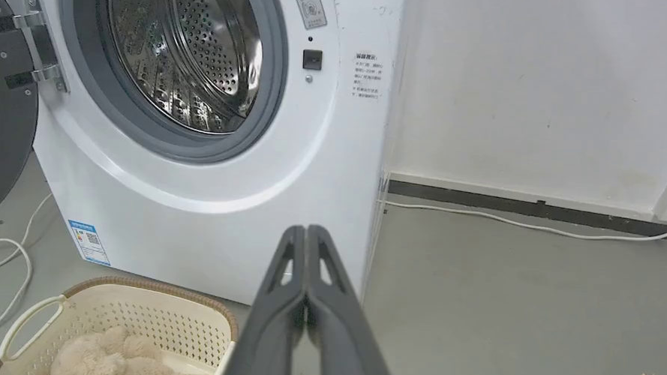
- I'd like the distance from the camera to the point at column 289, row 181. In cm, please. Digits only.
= 50.7
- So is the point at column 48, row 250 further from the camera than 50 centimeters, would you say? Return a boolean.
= True
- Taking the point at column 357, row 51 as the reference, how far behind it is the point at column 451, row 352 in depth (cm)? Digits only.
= 25.8
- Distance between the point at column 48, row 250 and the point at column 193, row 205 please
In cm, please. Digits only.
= 52.2
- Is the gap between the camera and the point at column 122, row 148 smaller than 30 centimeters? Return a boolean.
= False
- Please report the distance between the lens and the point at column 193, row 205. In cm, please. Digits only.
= 58.4
